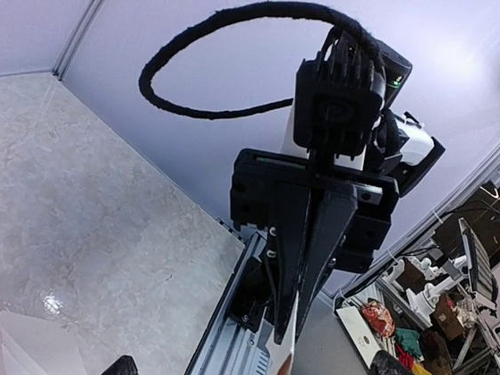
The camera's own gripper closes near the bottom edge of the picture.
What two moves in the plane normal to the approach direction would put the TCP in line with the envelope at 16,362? Move 256 mm to the left and 169 mm down to align with the envelope at 16,362.
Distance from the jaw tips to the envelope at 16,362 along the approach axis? 96 mm or so.
